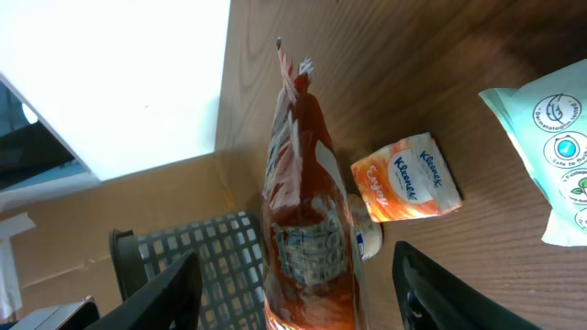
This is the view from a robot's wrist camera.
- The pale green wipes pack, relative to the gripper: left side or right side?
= right
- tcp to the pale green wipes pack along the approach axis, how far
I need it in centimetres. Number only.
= 4.4
